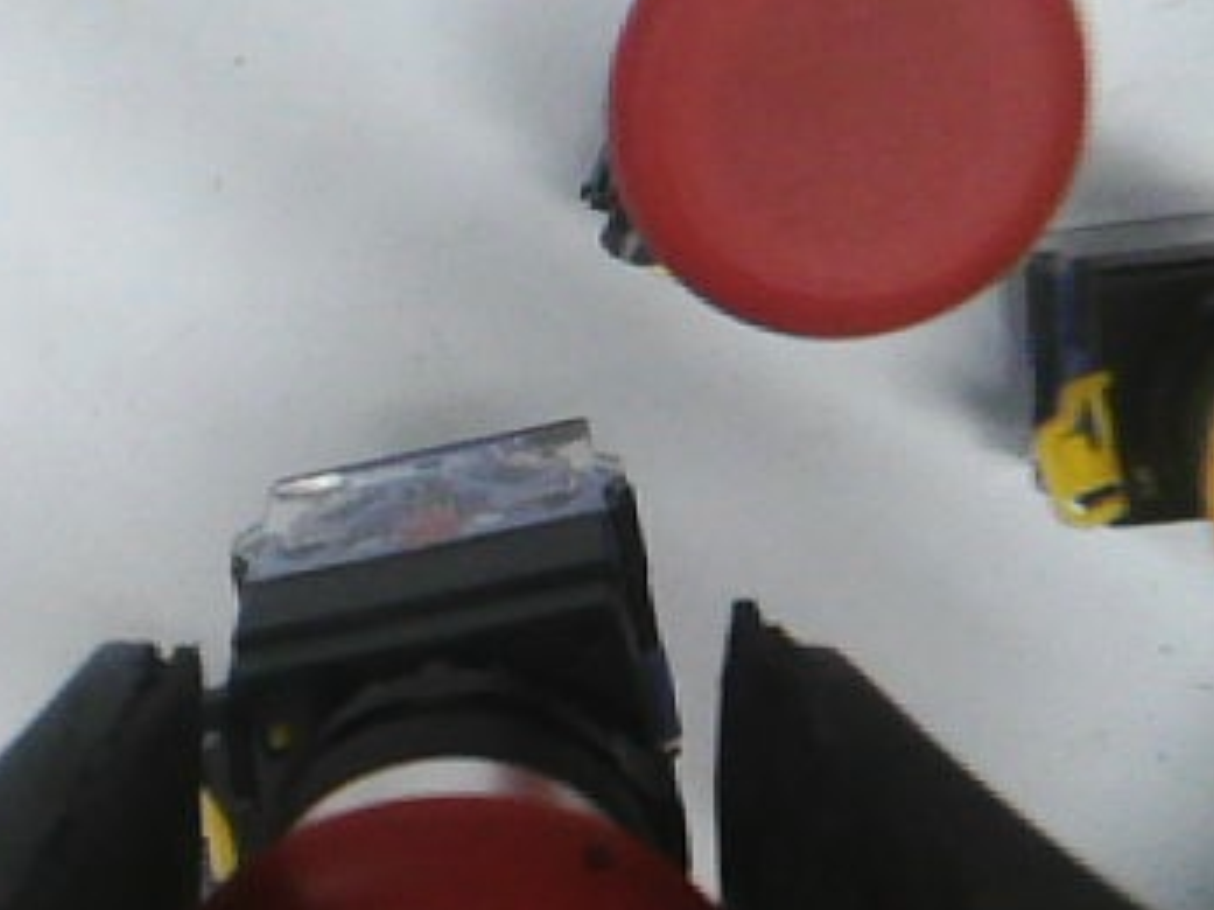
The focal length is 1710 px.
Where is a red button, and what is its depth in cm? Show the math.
Position in the image: (851, 61)
Edges: (613, 98), (1086, 98)
Size in pixels = 1086 - 613 = 473 px
Physical size: about 3.8 cm
Distance = focal length * physical size / size in pixels = 1710 * 3.8 / 473 = 13.7 cm
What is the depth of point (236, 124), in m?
0.21
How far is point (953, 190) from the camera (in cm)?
14.0
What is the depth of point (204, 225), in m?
0.22
